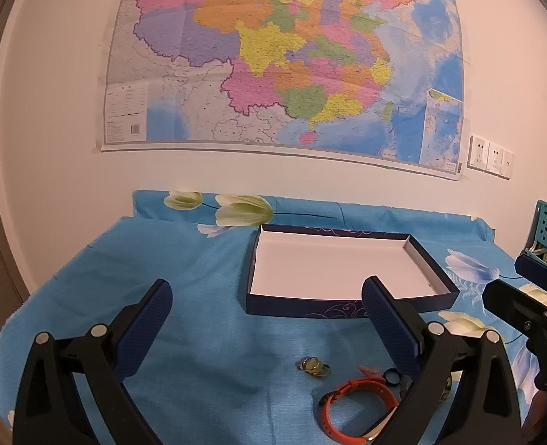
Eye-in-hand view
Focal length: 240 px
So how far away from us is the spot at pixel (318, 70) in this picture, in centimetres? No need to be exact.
About 40 cm

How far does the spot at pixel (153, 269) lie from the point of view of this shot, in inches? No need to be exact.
About 12 in

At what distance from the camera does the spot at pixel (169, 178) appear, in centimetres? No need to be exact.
About 49 cm

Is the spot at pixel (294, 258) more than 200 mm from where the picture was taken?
Yes

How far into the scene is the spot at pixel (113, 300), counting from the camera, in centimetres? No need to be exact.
About 23 cm

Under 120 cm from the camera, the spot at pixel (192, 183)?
Yes

